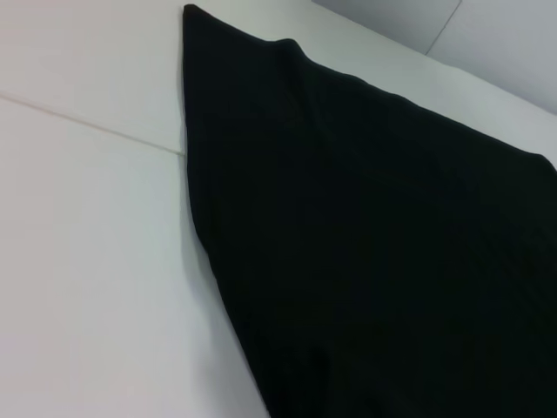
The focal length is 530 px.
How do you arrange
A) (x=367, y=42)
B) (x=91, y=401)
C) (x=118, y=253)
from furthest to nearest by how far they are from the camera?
(x=367, y=42) → (x=118, y=253) → (x=91, y=401)

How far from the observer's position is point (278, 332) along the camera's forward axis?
25.4 centimetres

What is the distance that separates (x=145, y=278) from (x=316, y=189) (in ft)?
0.540

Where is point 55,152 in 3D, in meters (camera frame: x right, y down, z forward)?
(-0.117, -0.032, 0.289)

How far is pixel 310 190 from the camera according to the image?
37.3 centimetres

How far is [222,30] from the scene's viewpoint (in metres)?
0.530

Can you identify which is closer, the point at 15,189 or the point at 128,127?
the point at 15,189

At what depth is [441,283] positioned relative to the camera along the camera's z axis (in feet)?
1.173

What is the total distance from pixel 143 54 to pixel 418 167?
0.263m

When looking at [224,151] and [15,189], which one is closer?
[15,189]

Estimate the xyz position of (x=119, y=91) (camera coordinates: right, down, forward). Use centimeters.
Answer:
(-10.5, -8.3, 36.6)

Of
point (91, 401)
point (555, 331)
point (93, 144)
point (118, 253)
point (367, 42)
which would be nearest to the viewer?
point (91, 401)

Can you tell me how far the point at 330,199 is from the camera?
1.232 feet

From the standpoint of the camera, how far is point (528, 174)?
24.88 inches

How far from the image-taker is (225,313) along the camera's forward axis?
25.3cm

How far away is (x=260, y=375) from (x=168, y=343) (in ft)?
0.138

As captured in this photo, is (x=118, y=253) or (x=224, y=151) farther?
(x=224, y=151)

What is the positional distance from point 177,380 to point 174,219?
0.101 m

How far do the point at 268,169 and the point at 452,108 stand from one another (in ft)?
1.472

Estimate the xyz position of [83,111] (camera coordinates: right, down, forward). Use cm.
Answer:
(-11.6, -6.2, 32.8)

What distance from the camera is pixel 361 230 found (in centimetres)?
36.3

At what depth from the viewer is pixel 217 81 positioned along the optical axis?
44.0 centimetres

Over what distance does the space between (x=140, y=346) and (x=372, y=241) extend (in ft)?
0.616
